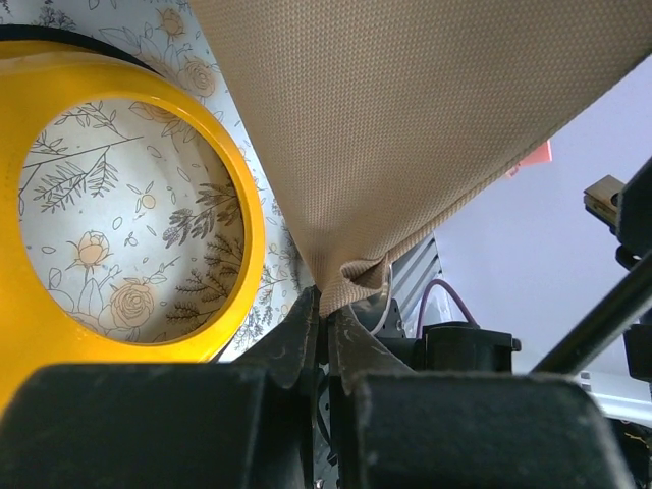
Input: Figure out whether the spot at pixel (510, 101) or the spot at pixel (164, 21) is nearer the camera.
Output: That's the spot at pixel (510, 101).
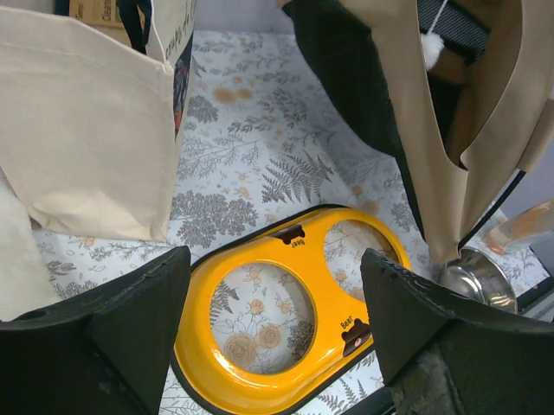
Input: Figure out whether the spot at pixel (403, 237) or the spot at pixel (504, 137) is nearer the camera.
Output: That's the spot at pixel (504, 137).
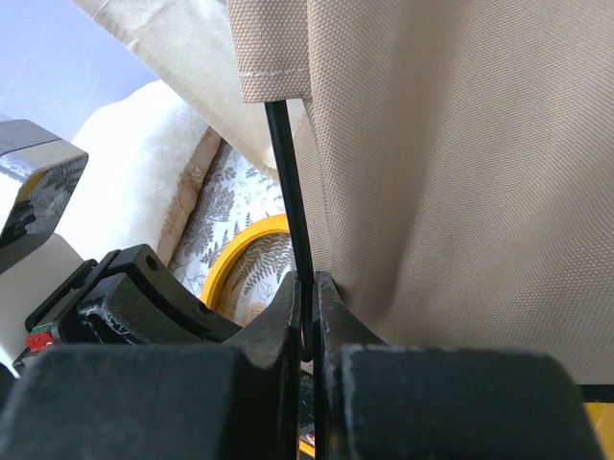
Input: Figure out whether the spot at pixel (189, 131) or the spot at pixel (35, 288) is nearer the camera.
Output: That's the spot at pixel (35, 288).
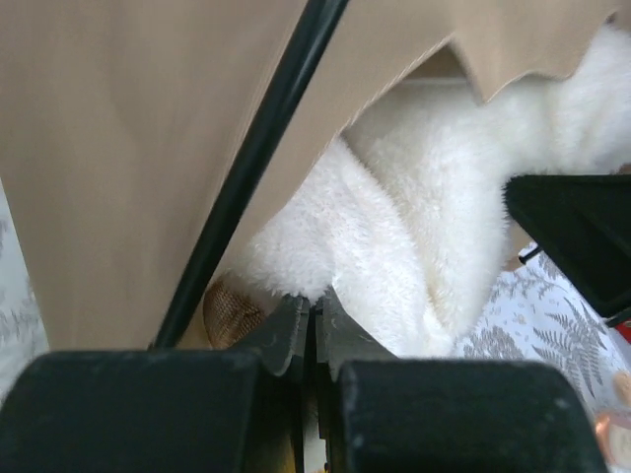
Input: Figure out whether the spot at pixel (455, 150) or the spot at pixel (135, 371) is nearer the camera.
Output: That's the spot at pixel (135, 371).
